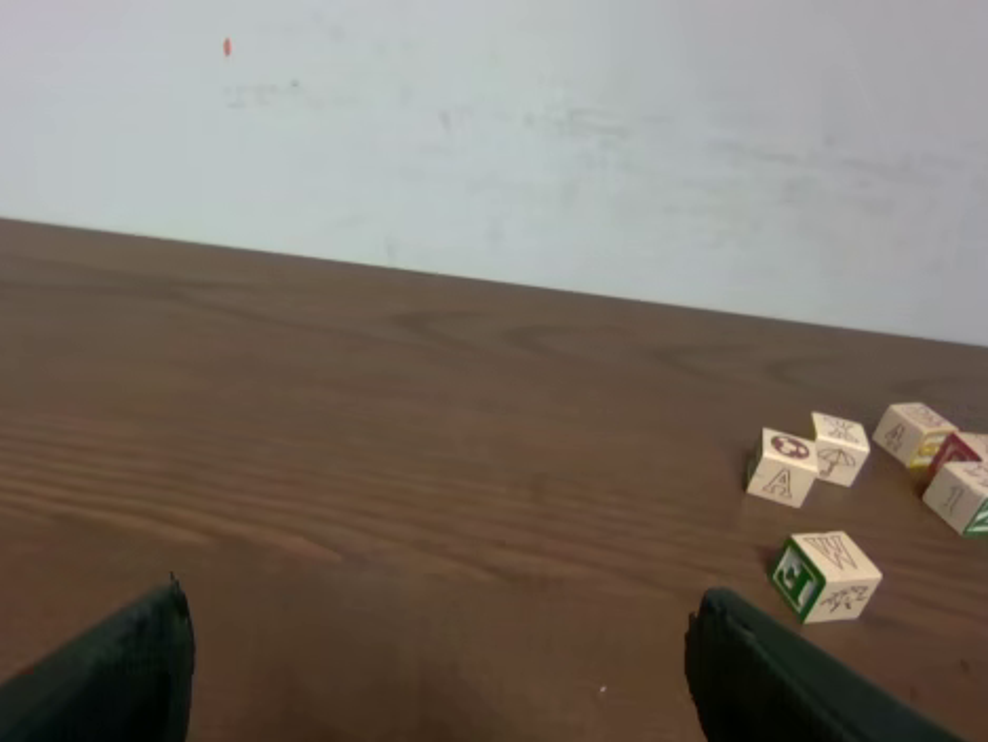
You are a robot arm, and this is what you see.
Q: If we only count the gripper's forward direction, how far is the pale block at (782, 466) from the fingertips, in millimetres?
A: about 251mm
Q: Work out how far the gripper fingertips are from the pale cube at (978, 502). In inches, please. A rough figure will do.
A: about 16in
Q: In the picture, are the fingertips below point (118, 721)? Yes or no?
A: no
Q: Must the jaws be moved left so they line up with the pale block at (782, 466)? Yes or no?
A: no
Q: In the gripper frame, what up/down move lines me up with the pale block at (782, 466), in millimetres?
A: down: 138mm
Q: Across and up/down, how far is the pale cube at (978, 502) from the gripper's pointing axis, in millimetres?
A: right: 297mm, down: 154mm
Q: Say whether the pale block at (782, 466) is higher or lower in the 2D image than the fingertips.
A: higher
